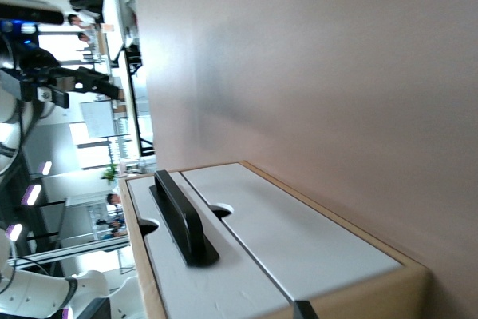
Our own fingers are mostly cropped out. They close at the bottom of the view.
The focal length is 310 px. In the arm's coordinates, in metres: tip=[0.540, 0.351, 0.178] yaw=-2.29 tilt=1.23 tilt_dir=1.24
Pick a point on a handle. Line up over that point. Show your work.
Handle: pixel (189, 247)
Going straight down, the gripper lands at: (434, 232)
Gap right in the picture ≈ -0.086 m
Gap up in the picture ≈ -0.026 m
Picture right, in the arm's axes = (cos(yaw), sin(yaw)) = (cos(-2.29), sin(-2.29)) = (-0.659, -0.752)
Picture up, in the arm's axes = (-sin(yaw), cos(yaw)) = (0.752, -0.659)
Move = gap right × picture right + gap up × picture up = -0.086 × (-0.659, -0.752) + (-0.026) × (0.752, -0.659) = (0.037, 0.082) m
Goal = tip + move = (0.540, 0.351) + (0.037, 0.082) = (0.577, 0.433) m
Distance to move = √(0.037² + 0.082²) = 0.090 m
Lined up before the move (within 0.02 m)? 0.090 ≥ 0.02, so no
